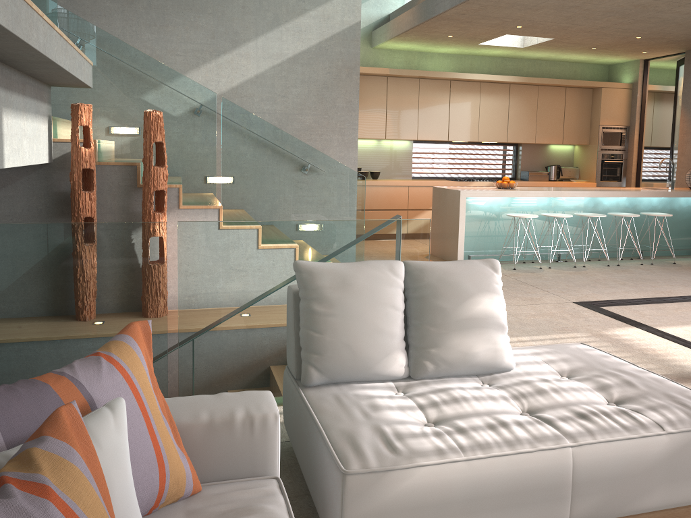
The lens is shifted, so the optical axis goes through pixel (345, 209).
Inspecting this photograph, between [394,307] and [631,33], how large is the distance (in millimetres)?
6924

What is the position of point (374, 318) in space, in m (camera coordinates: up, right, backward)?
(-0.44, 0.12, -2.43)

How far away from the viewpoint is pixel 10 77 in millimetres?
3411

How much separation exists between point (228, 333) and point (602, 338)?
2.87 m

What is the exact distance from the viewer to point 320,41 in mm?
6452

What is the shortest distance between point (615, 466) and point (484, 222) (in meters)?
5.49

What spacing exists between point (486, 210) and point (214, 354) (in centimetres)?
505

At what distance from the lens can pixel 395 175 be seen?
9669 millimetres

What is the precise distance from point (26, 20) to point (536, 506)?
108 inches

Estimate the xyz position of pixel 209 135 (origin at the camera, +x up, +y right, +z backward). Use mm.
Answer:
(606, -1128, -4946)

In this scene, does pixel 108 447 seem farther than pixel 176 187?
No

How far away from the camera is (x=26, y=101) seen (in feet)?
12.4

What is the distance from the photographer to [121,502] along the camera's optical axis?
121 centimetres

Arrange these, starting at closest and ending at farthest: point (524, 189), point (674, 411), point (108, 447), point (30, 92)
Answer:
point (108, 447) → point (674, 411) → point (30, 92) → point (524, 189)

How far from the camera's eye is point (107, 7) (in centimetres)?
585

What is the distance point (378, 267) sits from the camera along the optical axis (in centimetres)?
252

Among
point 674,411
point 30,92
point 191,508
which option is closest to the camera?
point 191,508

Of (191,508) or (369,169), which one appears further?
(369,169)

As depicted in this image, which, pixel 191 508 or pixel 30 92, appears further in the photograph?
pixel 30 92

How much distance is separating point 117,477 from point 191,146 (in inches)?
154

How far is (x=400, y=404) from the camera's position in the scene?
2.23 m

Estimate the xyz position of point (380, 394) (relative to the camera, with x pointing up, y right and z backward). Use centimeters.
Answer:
(-73, 14, -234)

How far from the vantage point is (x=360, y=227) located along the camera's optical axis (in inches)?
124
